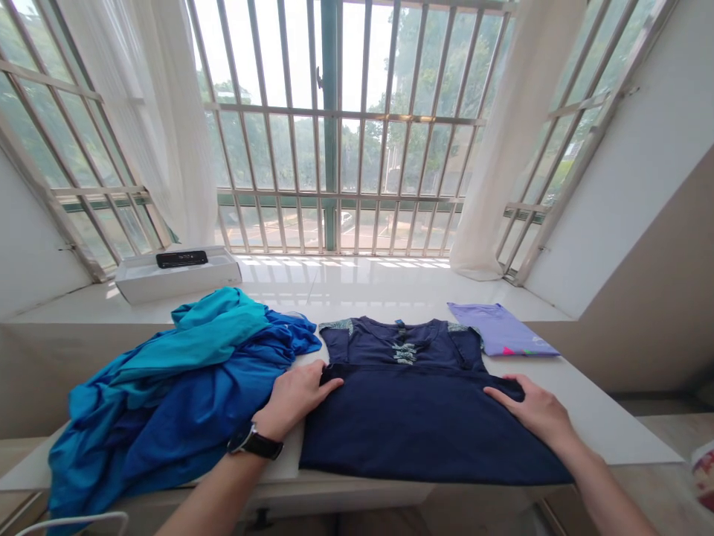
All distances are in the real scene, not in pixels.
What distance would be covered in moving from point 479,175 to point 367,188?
0.513 meters

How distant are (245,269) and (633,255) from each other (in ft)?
5.527

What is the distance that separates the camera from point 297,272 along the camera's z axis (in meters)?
1.446

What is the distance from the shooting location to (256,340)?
17.84 inches

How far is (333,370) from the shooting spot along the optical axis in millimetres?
457

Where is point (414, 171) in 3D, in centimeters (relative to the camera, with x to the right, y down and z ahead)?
(27.4, -60.1, 107.2)

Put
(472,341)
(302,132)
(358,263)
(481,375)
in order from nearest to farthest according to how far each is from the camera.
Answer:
(481,375) → (472,341) → (302,132) → (358,263)

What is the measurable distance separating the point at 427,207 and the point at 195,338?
1.169 metres

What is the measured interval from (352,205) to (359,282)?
2.006ft

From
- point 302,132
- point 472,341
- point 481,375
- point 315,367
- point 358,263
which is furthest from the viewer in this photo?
point 358,263

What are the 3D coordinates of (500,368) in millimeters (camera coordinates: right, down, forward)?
(300, 275, 468)

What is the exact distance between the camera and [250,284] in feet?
4.965

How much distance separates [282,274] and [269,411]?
1.219 m

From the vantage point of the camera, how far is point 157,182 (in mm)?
1077

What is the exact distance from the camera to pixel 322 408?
0.374m

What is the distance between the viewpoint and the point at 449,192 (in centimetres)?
114.1

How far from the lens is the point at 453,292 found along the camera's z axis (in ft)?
3.948

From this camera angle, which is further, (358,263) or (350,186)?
(358,263)

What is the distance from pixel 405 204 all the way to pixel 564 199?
63.7 centimetres

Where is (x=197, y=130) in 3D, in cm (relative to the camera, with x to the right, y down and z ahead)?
(-61.6, -70.2, 91.2)

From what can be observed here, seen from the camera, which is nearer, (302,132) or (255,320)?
(255,320)

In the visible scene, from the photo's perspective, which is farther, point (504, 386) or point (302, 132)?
point (302, 132)

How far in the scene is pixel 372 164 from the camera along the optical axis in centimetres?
106.0
